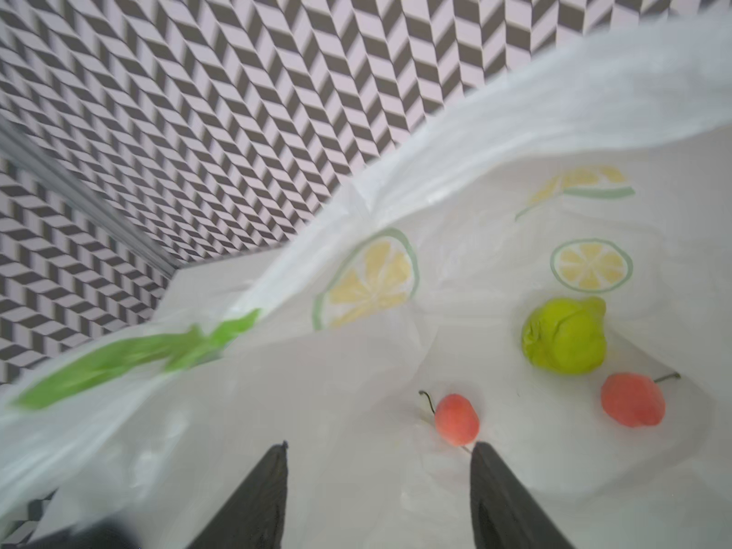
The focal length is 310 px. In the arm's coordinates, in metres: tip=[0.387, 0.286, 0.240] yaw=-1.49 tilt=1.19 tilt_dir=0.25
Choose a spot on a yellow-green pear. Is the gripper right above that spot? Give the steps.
Yellow-green pear: pixel (564, 339)
Going straight down, the gripper lands at: (464, 515)
Offset right in the picture ≈ 0.111 m
Offset up in the picture ≈ 0.103 m
Picture right, in the arm's axes = (cos(yaw), sin(yaw)) = (cos(-1.49), sin(-1.49)) = (0.081, -0.997)
Picture up, in the arm's axes = (-sin(yaw), cos(yaw)) = (0.997, 0.081)
Move = offset right · picture right + offset up · picture up = 0.111 · (0.081, -0.997) + 0.103 · (0.997, 0.081) = (0.112, -0.102) m
Target = tip + move = (0.387, 0.286) + (0.112, -0.102) = (0.499, 0.184) m
Distance to move = √(0.112² + (-0.102)²) = 0.151 m
Lined up (within 0.02 m)? 0.151 ≥ 0.02, so no
